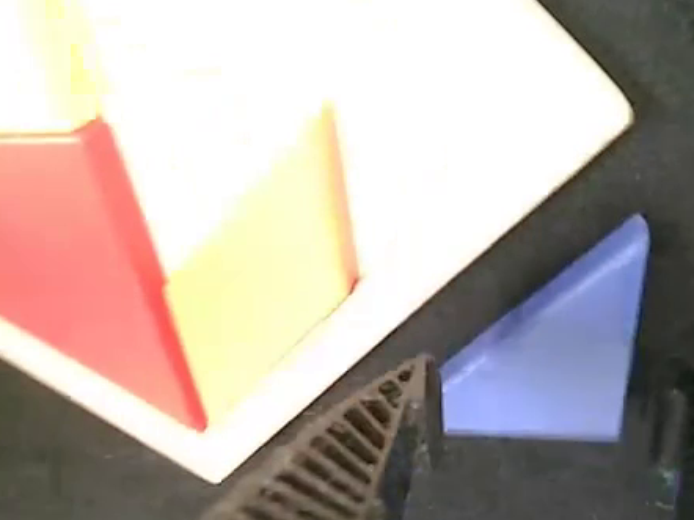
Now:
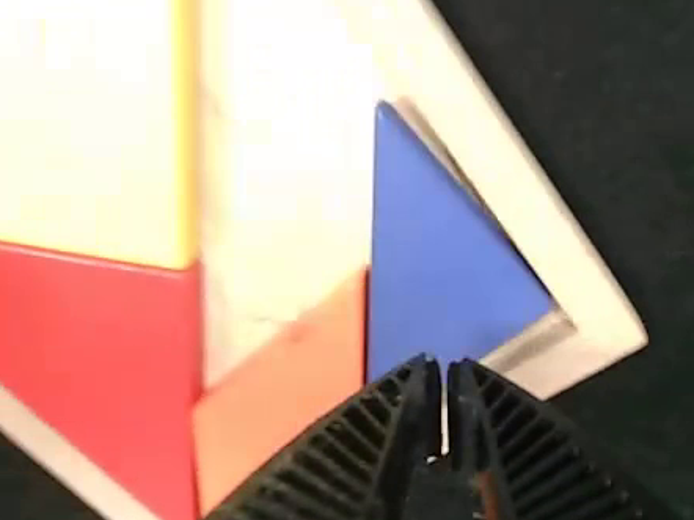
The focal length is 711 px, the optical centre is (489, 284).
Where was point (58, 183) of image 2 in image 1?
out of view
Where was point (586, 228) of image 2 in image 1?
out of view
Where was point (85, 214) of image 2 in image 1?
out of view
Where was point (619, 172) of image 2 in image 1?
out of view
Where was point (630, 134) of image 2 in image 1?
out of view
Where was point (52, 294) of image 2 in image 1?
out of view
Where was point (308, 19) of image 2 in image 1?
out of view
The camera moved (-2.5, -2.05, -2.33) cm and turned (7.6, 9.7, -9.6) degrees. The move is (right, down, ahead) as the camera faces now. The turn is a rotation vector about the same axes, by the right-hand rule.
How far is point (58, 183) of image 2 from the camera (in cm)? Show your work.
In image 1: out of view, so can't triangulate
Estimated depth ≈ 13.0 cm
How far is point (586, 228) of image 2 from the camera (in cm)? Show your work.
In image 1: out of view, so can't triangulate
Estimated depth ≈ 13.8 cm
